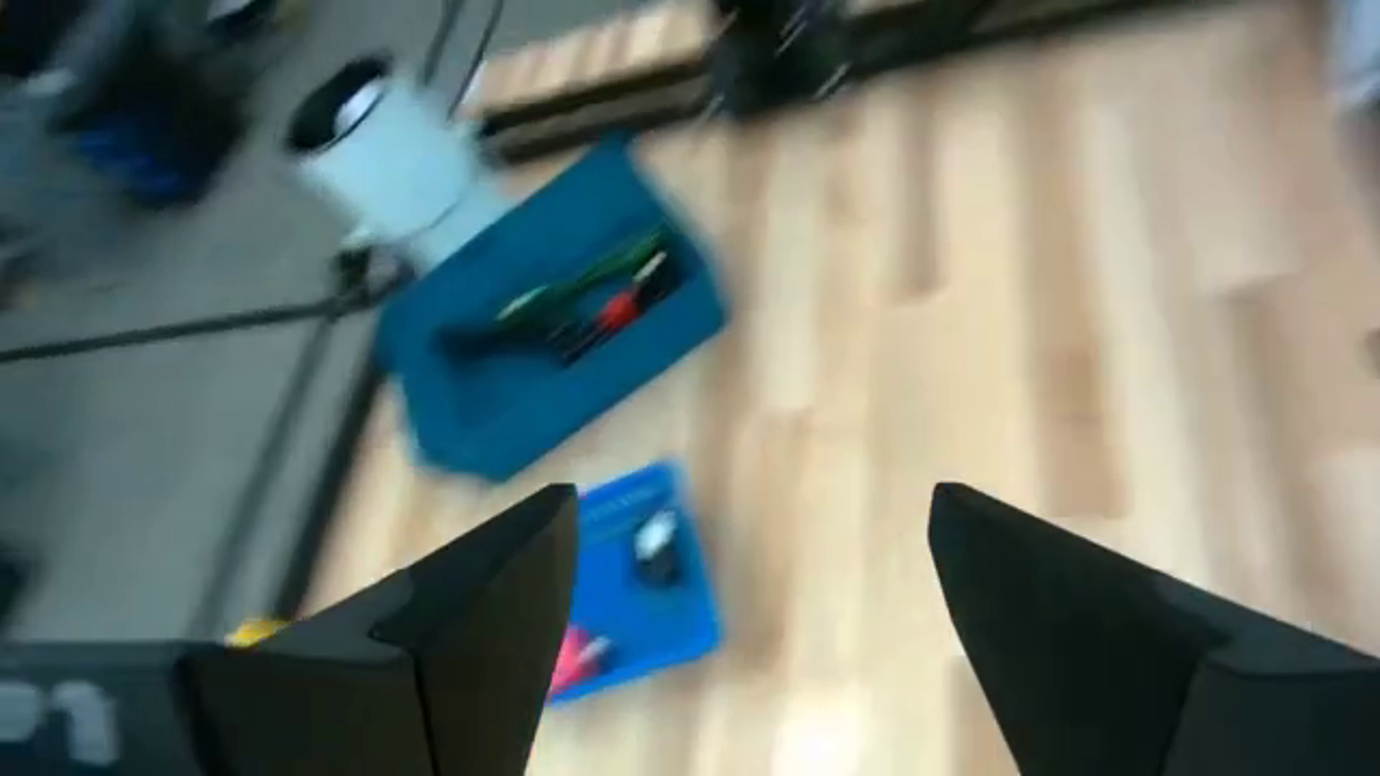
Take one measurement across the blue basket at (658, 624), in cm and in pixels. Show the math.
Actual size ~ 11.5 cm
Edges: (589, 491), (640, 676)
Size in pixels = sqrt((640 - 589)**2 + (676 - 491)**2) = 192 px
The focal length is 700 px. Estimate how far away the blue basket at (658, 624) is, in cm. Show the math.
Depth = focal length * actual size / size in pixels = 700 * 11.5 / 192 = 41.9 cm
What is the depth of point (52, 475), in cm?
240.6
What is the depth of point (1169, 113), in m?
0.45
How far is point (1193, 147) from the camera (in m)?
0.44
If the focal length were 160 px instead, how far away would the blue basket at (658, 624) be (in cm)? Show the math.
Depth = focal length * actual size / size in pixels = 160 * 11.5 / 192 = 9.6 cm
